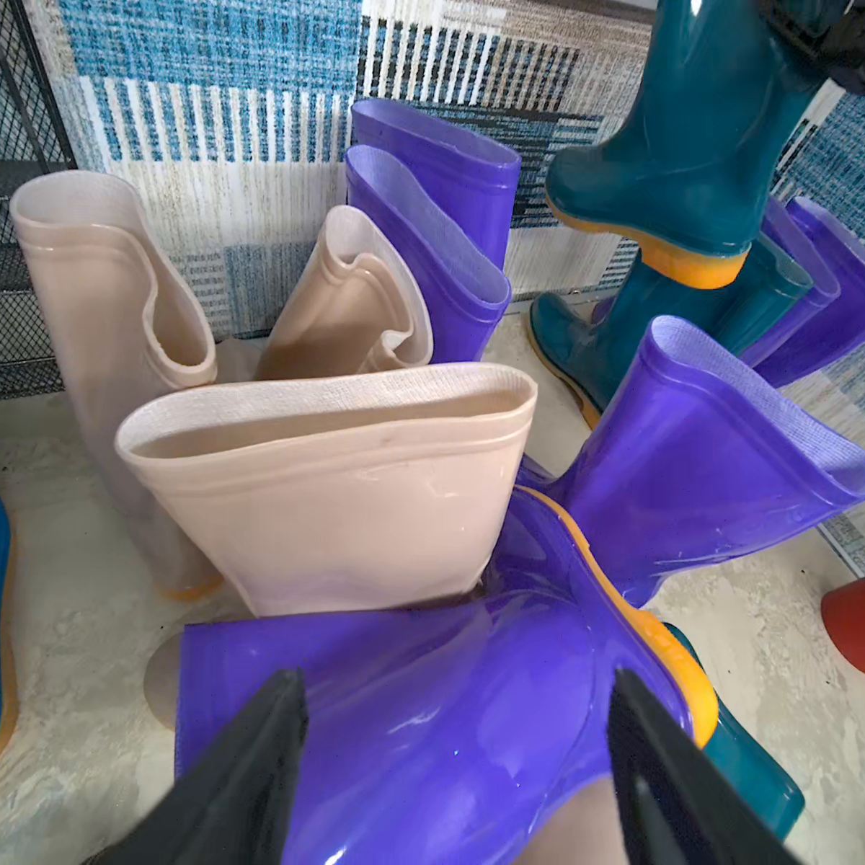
Query: Determine the left-right offset of the beige boot at pixel [335, 488] from the fingertips. Answer in cm. No need to be exact.
Result: left: 5
Query: Is the purple boot at pixel [706, 470] less than 17 centimetres from the gripper's fingertips? Answer yes or no.
Result: No
Query: Along the approach vector, what's the offset from the TCP to the beige boot at pixel [335, 488], in cm? No need to be exact. Just the number.
Result: 11
